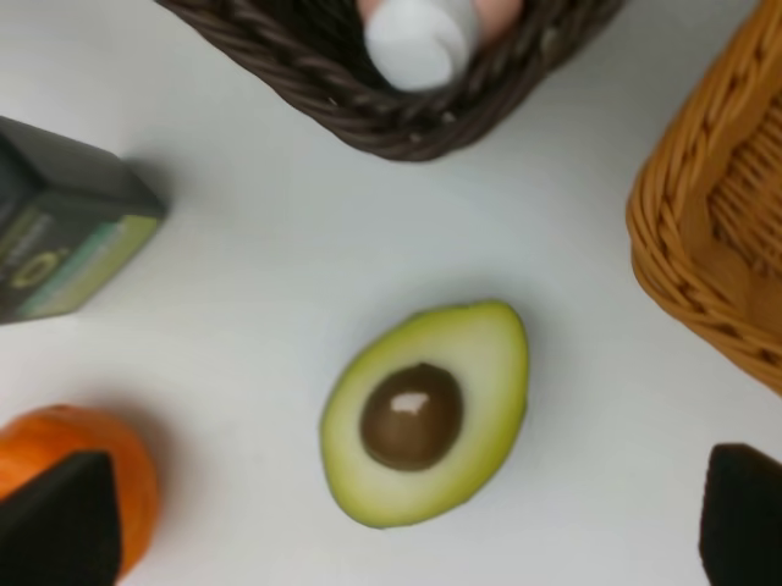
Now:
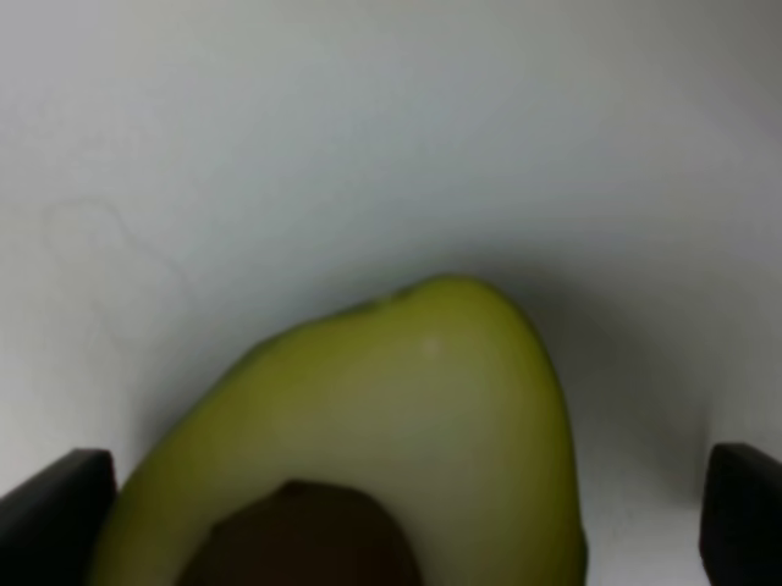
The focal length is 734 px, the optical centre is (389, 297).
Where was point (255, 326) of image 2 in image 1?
[410, 314]
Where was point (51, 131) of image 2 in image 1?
[349, 219]
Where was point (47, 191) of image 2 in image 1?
[340, 241]
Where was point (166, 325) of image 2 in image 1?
[373, 306]
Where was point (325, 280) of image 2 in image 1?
[444, 300]
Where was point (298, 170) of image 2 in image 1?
[443, 253]
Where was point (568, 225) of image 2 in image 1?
[549, 297]
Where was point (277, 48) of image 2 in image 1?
[446, 205]
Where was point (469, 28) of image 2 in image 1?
[523, 213]
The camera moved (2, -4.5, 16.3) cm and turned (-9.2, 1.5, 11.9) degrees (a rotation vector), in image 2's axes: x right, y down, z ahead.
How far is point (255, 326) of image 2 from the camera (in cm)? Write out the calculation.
In image 1: (410, 314)
Lens distortion: small
Corrected for the turn = (410, 314) rotated by (9.2, -1.5, -11.9) degrees = (382, 194)
Shift in y = 194 - 326 = -132 px
Pixels from centre = 194 - 297 = -103 px
Depth = (focal length · move down - pixels from centre · move ahead) / shift = (734 · (-4.5) - (-103) · 16.3) / (-132) = (-3303 - (-1678.9)) / (-132) = -1624.1 / (-132) = 12.3 cm
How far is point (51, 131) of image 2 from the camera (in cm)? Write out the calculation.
In image 1: (349, 219)
Lens distortion: small
Corrected for the turn = (349, 219) rotated by (9.2, -1.5, -11.9) degrees = (300, 110)
Shift in x = 300 - 51 = 249 px
Pixels from centre = 300 - 389 = -89 px
Depth = (focal length · move right - pixels from centre · move ahead) / shift = (734 · 2 - (-89) · 16.3) / 249 = (1468 - (-1450.7)) / 249 = 2918.7 / 249 = 11.7 cm
